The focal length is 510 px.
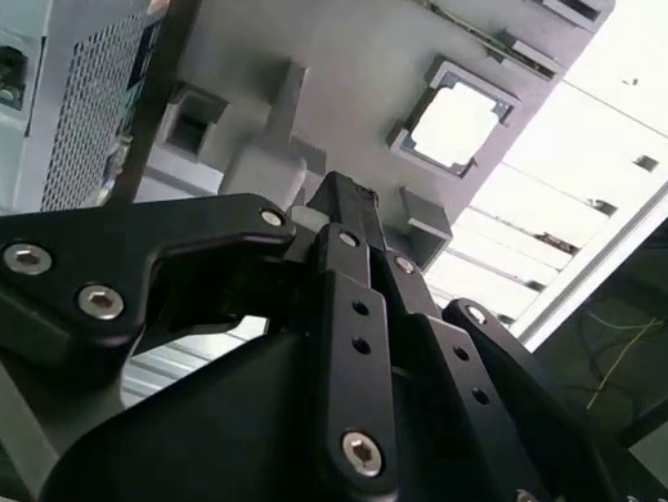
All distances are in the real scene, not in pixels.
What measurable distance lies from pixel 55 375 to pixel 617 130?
0.368 meters

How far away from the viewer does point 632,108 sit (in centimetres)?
33.3

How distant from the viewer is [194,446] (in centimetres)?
6.2

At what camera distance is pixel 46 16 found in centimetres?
14.1

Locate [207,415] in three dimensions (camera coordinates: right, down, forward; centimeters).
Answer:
(-1.7, 2.2, 6.7)

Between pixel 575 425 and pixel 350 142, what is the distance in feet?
0.869

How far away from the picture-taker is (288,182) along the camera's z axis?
7.87 inches

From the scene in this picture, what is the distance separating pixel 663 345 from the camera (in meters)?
1.558

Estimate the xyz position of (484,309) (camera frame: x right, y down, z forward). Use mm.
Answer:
(36, 14, 125)

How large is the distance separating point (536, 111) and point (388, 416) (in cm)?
30.3

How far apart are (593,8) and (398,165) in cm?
14.1

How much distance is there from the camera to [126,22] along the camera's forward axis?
0.217 meters

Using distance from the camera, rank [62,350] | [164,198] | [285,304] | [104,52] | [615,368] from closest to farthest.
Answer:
[62,350], [285,304], [104,52], [164,198], [615,368]

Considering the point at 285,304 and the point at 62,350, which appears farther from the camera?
the point at 285,304

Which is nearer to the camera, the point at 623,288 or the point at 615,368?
the point at 623,288

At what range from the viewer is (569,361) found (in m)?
1.594

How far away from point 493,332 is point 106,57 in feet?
0.628

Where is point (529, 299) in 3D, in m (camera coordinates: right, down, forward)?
(0.158, 0.039, 0.422)

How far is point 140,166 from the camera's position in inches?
13.15

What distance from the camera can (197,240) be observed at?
9.2 centimetres

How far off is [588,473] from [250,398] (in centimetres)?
5.7

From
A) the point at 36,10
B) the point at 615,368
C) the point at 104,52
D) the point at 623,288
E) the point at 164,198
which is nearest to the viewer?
the point at 36,10

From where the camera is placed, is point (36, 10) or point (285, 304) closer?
point (285, 304)
